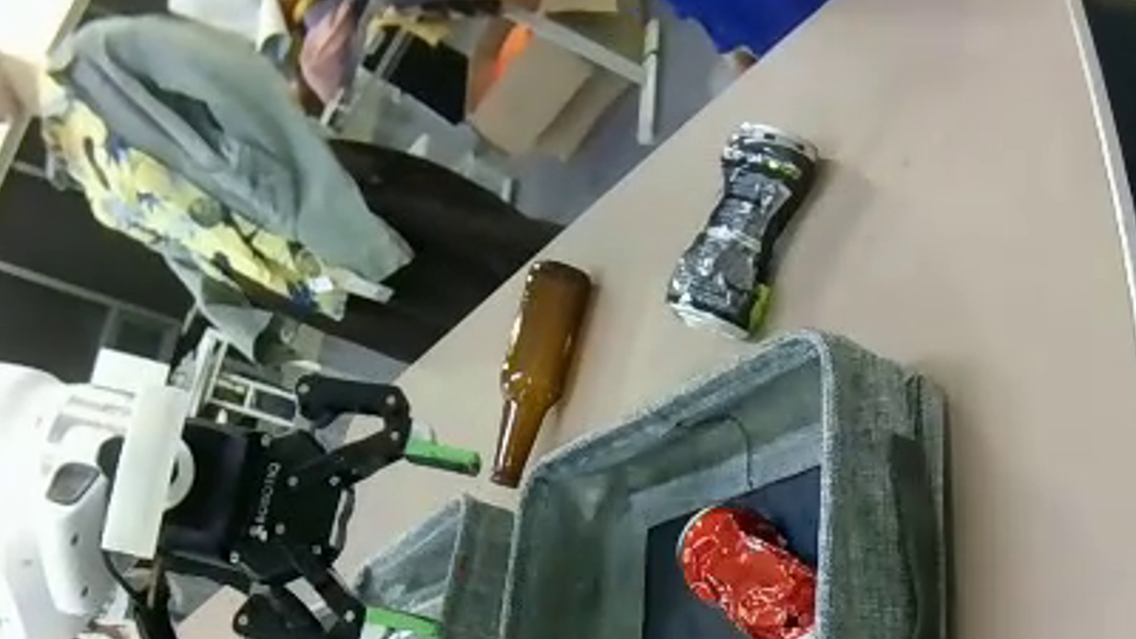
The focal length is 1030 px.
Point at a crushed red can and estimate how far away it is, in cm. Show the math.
Pixel: (739, 566)
Endpoints: (727, 615), (789, 549)
Size in pixels = sqrt((789 - 727)^2 + (615 - 549)^2) = 91 px
Physical size ≈ 4.6 cm
Depth = focal length * physical size / size in pixels = 1030 * 4.6 / 91 = 52.1 cm
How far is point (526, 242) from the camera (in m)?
1.678
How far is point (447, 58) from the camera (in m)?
2.911
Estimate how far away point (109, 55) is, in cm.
148.3
